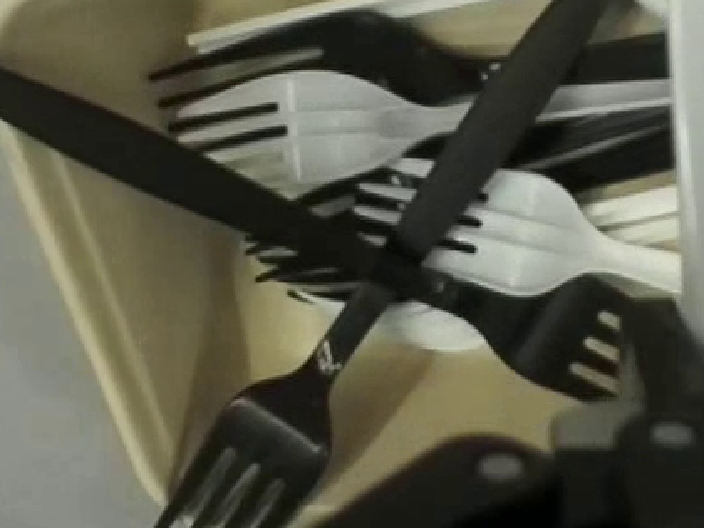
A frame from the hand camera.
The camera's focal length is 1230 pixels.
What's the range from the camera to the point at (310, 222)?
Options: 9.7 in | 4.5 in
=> 9.7 in
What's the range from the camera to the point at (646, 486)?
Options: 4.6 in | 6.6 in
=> 4.6 in
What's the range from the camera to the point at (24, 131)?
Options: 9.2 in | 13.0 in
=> 9.2 in
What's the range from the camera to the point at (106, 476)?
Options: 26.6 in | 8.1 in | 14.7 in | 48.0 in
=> 14.7 in
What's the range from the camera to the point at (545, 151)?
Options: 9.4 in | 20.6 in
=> 9.4 in
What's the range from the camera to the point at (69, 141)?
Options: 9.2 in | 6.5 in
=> 9.2 in
